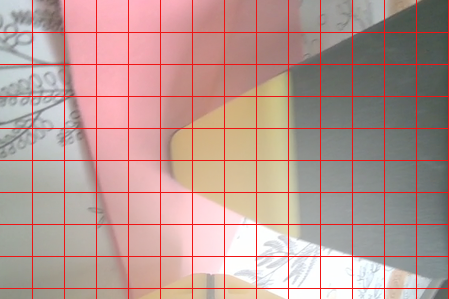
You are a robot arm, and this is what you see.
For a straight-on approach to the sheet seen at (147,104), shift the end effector 18 mm left and 52 mm up.
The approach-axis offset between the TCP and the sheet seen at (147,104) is 16 mm.
